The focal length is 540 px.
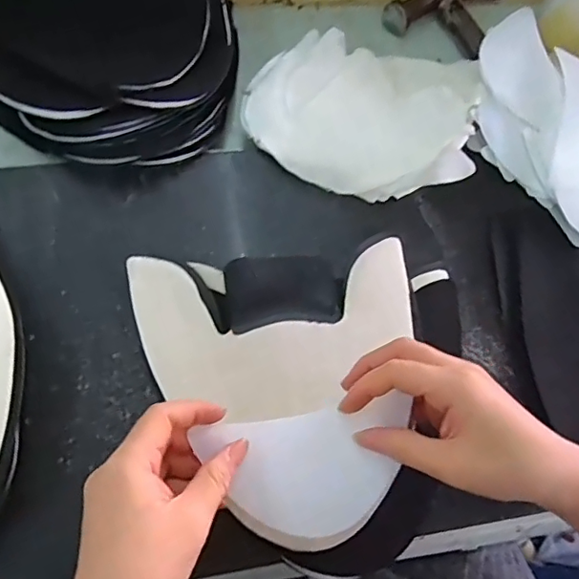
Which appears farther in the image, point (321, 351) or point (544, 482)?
point (321, 351)

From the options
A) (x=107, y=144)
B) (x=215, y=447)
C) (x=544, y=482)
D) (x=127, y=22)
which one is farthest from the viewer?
(x=127, y=22)

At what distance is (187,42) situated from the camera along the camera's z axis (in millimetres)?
444

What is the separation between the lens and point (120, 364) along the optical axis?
361 mm

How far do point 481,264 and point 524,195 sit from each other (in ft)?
0.253

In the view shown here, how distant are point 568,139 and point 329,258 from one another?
0.228 meters

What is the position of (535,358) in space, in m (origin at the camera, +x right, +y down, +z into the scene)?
(0.176, 0.050, 0.386)

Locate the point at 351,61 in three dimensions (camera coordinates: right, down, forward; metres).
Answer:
(0.055, -0.205, 0.485)

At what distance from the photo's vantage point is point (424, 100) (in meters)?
0.465

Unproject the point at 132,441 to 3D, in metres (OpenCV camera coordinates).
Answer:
(-0.080, 0.078, 0.275)

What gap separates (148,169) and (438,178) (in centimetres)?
21.8

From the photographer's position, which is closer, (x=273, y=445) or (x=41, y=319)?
(x=273, y=445)

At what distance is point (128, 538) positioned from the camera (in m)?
0.254

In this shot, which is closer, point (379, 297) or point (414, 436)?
point (414, 436)

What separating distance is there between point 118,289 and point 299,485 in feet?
0.593

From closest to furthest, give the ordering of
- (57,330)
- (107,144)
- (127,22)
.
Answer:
1. (57,330)
2. (107,144)
3. (127,22)

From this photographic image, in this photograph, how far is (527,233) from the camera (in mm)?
424

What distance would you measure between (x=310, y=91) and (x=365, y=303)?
0.652 feet

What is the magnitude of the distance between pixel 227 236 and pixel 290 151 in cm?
8.8

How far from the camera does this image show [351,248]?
1.340 feet

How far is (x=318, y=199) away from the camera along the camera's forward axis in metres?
0.416

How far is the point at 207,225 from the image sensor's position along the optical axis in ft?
1.335

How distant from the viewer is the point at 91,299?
37.5 centimetres
